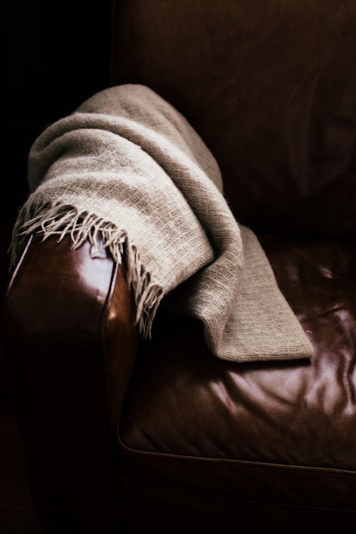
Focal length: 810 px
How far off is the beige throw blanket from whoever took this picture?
1.50 metres

